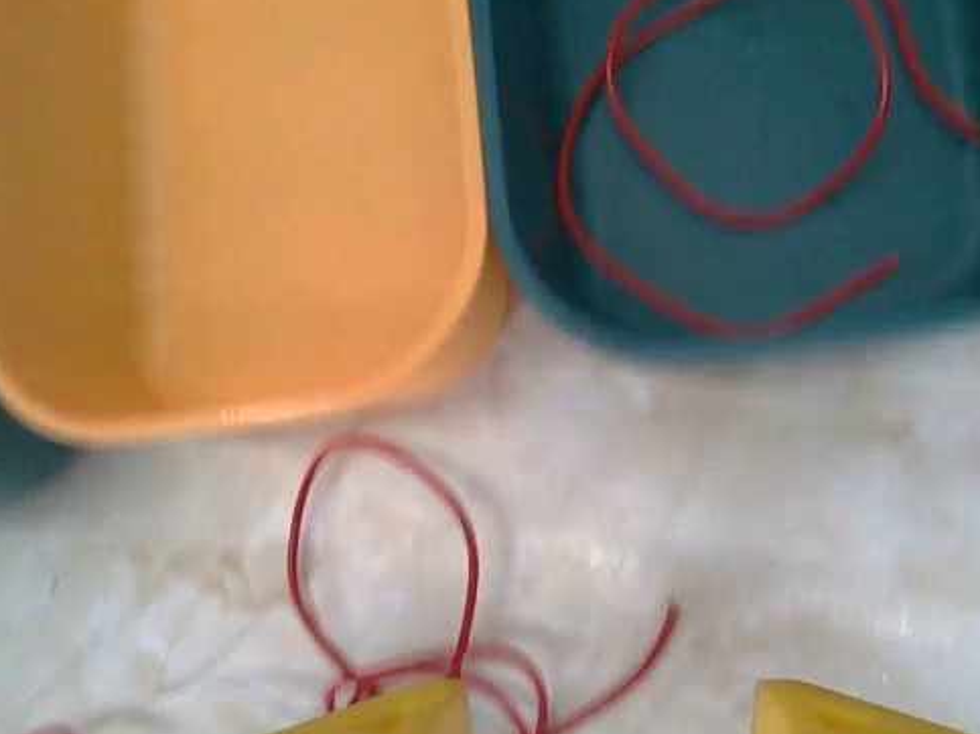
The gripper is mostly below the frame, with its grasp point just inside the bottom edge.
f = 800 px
camera depth of the teal tray at (753, 100) ... 0.273 m.
the orange tray at (234, 232) forward separation from the jaw tips along the approach axis ... 0.229 m.
sideways offset of the teal tray at (753, 100) from fingertips ... 0.051 m to the right.
the orange tray at (234, 232) side relative to gripper (left/right) ... Left.
the orange tray at (234, 232) up/down from approach axis (gripper frame) ... 0.006 m up.
